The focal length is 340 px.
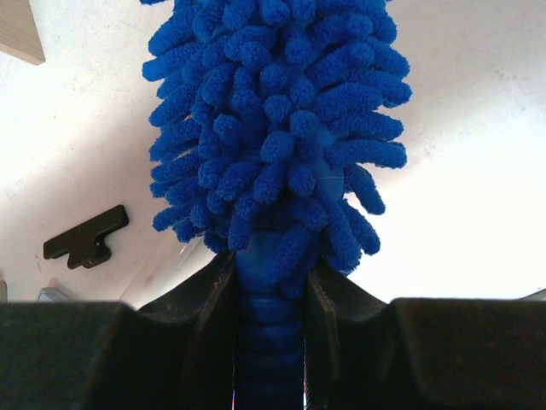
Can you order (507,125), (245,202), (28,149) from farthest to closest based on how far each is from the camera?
(28,149) → (507,125) → (245,202)

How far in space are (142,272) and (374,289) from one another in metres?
0.21

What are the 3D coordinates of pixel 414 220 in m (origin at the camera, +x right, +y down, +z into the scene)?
(0.115, 0.013, 0.272)

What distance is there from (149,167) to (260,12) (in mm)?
246

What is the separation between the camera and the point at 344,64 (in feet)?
0.33

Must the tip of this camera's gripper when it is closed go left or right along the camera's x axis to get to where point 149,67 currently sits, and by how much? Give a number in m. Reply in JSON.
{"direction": "left", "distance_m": 0.041}

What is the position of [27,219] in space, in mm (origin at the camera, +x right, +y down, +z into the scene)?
(-259, 15, 350)

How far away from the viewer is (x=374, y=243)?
118 mm

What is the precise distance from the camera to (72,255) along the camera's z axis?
1.054 ft

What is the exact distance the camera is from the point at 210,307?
0.08 m

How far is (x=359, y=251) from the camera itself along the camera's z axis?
10.8 centimetres

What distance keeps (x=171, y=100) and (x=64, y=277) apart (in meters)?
0.32

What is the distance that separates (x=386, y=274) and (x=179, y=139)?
0.22m

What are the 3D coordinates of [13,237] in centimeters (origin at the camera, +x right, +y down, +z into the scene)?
(-27.9, 3.5, 35.5)

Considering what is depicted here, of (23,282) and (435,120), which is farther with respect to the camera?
(23,282)

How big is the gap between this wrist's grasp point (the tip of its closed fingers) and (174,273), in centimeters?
19.0

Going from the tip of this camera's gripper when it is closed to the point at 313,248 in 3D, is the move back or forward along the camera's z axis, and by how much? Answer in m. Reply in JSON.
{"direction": "back", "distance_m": 0.042}

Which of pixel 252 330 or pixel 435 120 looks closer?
pixel 252 330

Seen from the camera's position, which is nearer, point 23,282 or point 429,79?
point 429,79

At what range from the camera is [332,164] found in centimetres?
10.6

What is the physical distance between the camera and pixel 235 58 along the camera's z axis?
10.2cm

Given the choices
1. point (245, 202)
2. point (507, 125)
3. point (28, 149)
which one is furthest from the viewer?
point (28, 149)

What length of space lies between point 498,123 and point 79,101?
1.235 feet

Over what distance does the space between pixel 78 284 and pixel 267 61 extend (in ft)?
1.10

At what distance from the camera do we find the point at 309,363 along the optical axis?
102mm

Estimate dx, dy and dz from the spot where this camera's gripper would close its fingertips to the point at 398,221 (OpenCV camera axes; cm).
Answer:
(10.5, -0.4, 12.5)

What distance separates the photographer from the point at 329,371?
0.07m
